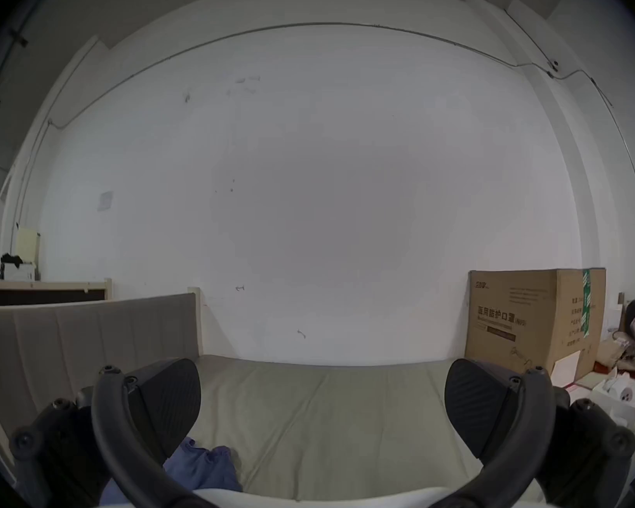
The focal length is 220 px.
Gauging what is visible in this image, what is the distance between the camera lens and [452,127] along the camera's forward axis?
3.666 feet

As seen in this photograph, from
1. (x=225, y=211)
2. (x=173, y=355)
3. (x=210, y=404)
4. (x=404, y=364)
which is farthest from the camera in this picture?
(x=225, y=211)

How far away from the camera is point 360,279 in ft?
3.572

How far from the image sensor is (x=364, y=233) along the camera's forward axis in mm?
1108

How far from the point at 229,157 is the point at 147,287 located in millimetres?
997

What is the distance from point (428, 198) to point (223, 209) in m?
1.151

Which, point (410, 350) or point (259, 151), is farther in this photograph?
point (259, 151)

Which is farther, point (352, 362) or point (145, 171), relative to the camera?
point (145, 171)

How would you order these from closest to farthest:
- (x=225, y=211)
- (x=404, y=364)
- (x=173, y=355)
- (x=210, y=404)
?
(x=210, y=404) → (x=173, y=355) → (x=404, y=364) → (x=225, y=211)

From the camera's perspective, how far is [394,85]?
118.0 cm

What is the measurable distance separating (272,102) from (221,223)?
0.871m

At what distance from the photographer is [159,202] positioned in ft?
3.984

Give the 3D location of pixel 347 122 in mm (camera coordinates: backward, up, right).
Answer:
(-1174, 790, 176)

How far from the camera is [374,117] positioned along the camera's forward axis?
116.6 centimetres

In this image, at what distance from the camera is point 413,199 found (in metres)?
1.106

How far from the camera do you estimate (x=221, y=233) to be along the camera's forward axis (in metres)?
1.161

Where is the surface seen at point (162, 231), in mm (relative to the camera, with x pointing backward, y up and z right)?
(-1193, 147, -990)

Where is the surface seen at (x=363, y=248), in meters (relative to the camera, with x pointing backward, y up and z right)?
(-1.102, 0.027, 0.232)

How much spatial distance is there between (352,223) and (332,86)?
0.979 metres

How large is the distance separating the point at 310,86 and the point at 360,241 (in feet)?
3.648

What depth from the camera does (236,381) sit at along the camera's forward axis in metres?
0.814

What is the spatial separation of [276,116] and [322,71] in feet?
1.722
